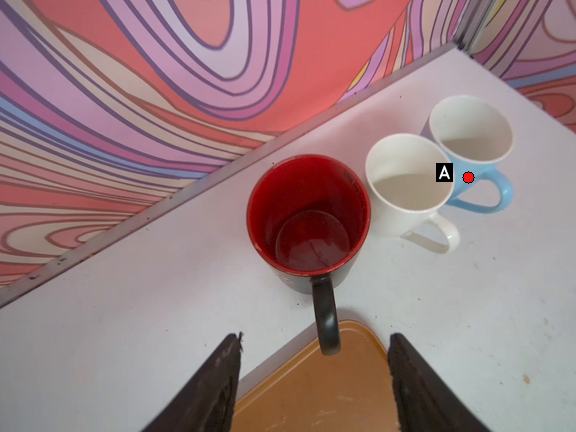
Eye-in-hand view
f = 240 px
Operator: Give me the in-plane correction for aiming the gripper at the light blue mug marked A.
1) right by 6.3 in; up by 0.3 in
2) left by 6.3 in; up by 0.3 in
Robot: 1
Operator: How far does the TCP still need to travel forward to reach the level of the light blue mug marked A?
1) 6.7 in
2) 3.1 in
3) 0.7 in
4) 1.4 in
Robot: 1
